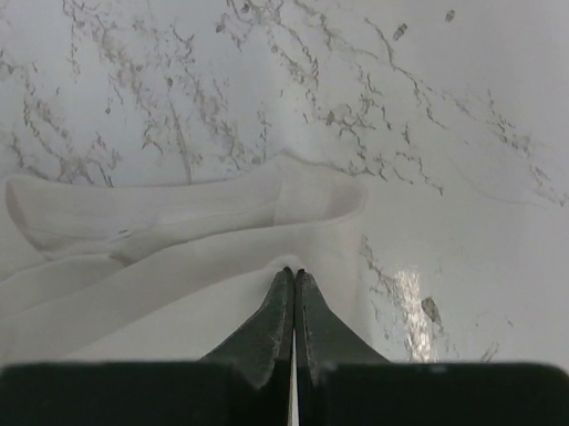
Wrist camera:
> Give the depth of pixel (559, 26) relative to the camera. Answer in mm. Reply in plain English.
Pixel (559, 26) has a depth from the camera of 214 mm.
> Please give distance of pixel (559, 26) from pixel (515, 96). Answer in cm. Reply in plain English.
As the crow flies, pixel (559, 26) to pixel (515, 96) is 4.2 cm.
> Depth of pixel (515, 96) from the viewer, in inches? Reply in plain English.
The camera is separated from pixel (515, 96) by 8.5 in.
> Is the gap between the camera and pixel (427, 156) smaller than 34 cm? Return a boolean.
True
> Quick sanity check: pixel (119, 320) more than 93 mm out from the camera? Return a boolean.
True
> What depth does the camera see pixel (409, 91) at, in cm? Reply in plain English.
The distance from the camera to pixel (409, 91) is 22.1 cm.
